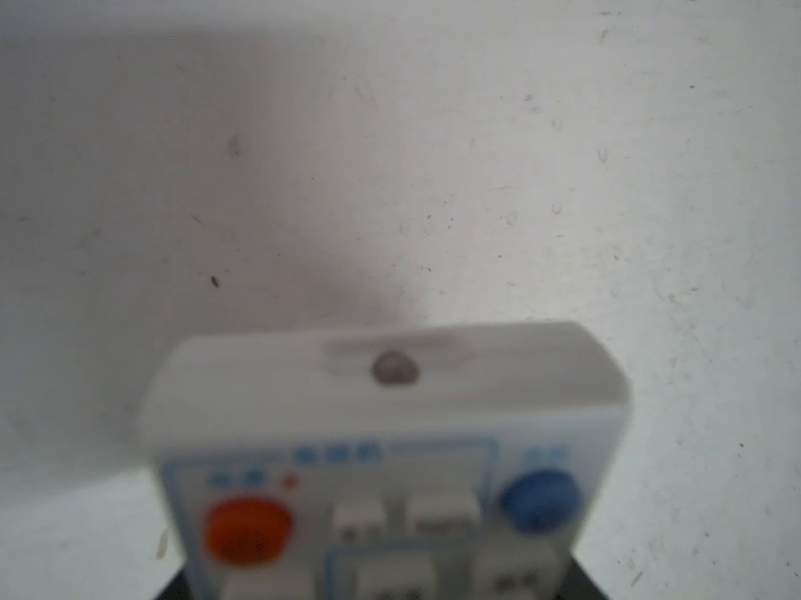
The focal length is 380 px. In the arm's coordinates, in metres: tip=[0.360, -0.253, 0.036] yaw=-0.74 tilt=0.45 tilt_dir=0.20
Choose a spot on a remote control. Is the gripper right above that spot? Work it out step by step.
Remote control: pixel (354, 514)
Where the gripper would land: (351, 420)
Error right in the image ≈ -0.014 m
Error up in the image ≈ 0.025 m (measured in the arm's xy plane; from this camera angle, the point appears below the landing spot)
Image right, in the arm's axes = (cos(yaw), sin(yaw)) = (cos(-0.74), sin(-0.74)) = (0.738, -0.674)
Image up, in the arm's axes = (-sin(yaw), cos(yaw)) = (0.674, 0.738)
Move = error right * image right + error up * image up = -0.014 * (0.738, -0.674) + 0.025 * (0.674, 0.738) = (0.007, 0.028) m
New position = tip + move = (0.360, -0.253) + (0.007, 0.028) = (0.367, -0.225) m
Length of the move = sqrt(0.007^2 + 0.028^2) = 0.029 m
Lined up (within 0.02 m)? 0.029 >= 0.02, so no
